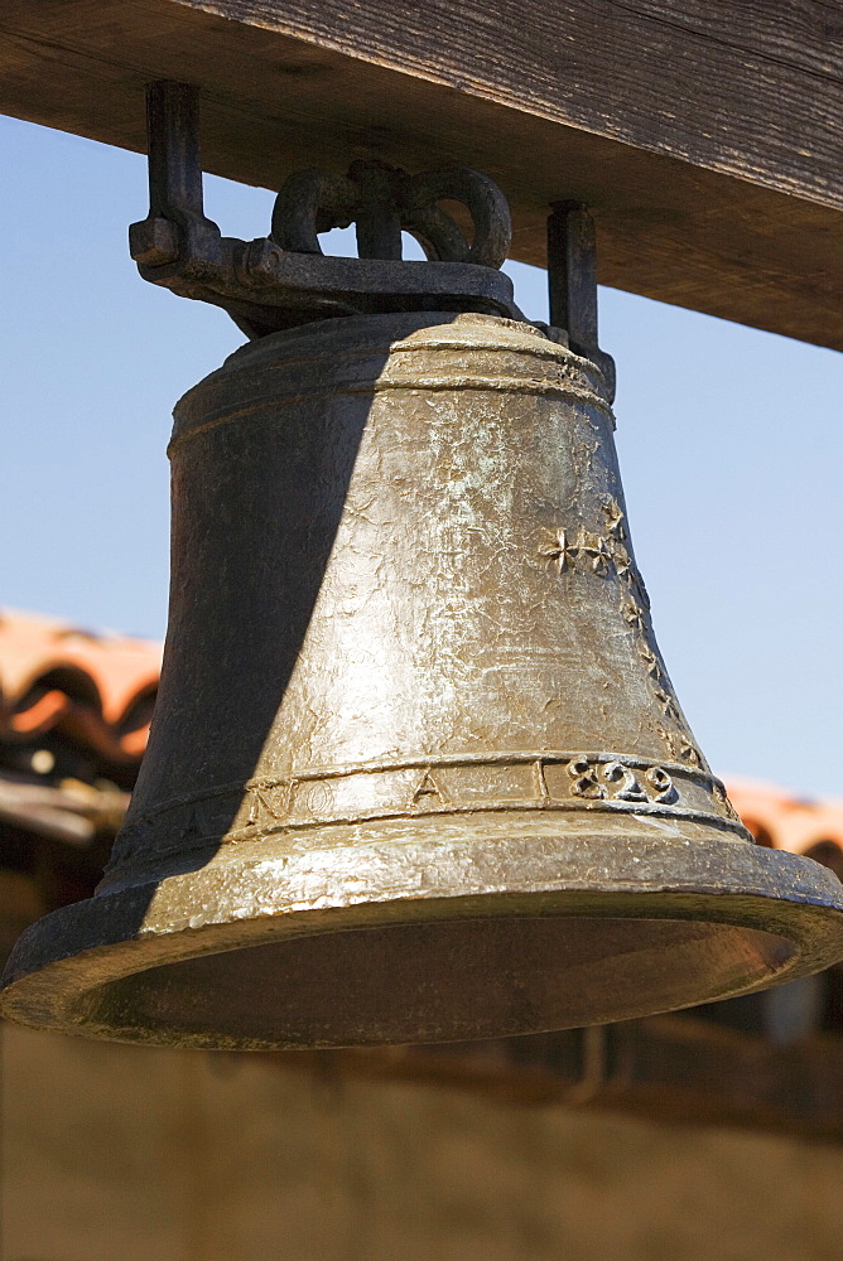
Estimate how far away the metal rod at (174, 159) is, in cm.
318.7
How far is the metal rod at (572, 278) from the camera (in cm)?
335.3
